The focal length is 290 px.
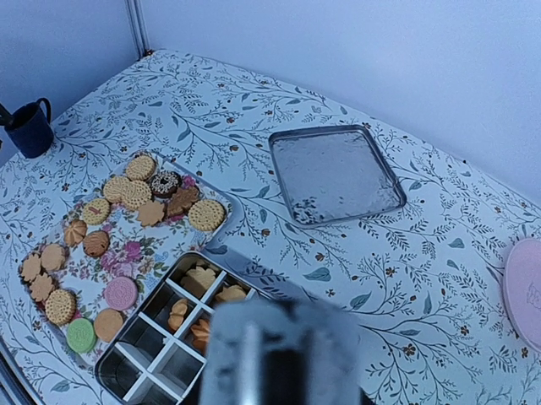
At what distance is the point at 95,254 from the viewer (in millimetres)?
335

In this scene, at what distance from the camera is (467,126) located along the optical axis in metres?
0.45

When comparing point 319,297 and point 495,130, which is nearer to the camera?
point 319,297

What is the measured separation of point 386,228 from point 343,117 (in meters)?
0.25

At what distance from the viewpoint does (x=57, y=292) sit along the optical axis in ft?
0.96

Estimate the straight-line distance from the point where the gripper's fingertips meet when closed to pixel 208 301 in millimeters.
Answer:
203

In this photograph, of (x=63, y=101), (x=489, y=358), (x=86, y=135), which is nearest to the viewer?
(x=489, y=358)

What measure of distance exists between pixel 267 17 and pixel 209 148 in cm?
30.2

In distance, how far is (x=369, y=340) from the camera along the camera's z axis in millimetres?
297

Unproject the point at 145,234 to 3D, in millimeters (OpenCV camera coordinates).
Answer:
(-170, 47, 363)

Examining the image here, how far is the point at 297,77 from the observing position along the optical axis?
57.7cm

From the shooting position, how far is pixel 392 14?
0.38 meters

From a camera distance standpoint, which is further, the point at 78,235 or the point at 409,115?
the point at 409,115

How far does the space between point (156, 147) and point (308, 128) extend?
265mm

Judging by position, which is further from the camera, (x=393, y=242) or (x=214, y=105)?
(x=214, y=105)

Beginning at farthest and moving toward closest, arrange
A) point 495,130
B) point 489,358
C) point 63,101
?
point 63,101 → point 495,130 → point 489,358

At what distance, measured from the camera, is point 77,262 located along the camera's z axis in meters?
0.33

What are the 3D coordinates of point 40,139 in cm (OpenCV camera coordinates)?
(-45.9, -12.1, 43.8)

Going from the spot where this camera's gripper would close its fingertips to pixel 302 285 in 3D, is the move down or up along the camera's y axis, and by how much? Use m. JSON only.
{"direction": "down", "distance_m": 0.051}

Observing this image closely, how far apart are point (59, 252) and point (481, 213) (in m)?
0.66

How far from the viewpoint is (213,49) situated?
631mm

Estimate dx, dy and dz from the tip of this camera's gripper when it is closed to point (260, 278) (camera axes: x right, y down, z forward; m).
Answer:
(-0.014, 0.043, 0.247)

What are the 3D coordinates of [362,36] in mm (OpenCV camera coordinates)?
(162, -293, 440)

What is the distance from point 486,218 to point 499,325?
0.618 ft

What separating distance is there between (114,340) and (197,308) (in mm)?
95

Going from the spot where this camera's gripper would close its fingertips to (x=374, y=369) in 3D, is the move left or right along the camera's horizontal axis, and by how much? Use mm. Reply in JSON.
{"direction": "right", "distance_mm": 117}

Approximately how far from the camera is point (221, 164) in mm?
445
